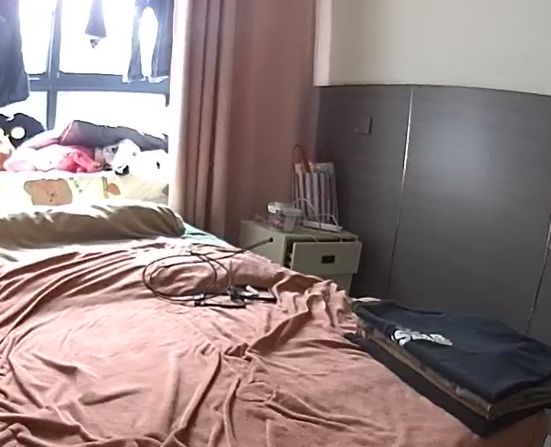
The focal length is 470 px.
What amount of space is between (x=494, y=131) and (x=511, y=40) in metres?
0.38

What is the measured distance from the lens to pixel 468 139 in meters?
1.72

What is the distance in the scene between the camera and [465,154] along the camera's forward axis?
1.73 metres

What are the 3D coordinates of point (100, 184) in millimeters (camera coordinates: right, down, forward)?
(-732, -190, 1930)

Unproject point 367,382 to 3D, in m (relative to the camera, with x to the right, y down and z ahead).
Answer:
(0.145, 0.234, 0.682)

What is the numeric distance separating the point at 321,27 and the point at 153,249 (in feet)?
5.44

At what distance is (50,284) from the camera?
0.93 metres

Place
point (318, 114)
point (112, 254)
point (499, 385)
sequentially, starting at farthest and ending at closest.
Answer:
point (318, 114)
point (112, 254)
point (499, 385)

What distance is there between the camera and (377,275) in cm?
208.9

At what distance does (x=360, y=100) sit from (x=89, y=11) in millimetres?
1437

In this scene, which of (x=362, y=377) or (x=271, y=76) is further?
(x=271, y=76)

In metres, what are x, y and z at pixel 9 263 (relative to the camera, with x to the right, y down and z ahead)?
(-0.688, 0.075, 1.096)

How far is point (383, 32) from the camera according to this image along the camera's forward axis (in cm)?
206.8

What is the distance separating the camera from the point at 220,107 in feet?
6.70

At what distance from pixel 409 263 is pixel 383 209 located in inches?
10.70

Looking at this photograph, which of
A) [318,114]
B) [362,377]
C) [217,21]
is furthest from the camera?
[318,114]

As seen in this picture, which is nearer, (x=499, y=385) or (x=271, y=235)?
(x=499, y=385)

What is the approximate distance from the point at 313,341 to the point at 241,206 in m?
1.44

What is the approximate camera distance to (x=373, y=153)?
83.86 inches

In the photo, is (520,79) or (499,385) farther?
(520,79)

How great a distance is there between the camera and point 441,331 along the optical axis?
2.557ft

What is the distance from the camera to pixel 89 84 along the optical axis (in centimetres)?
245.4

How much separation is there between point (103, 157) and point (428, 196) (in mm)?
1406
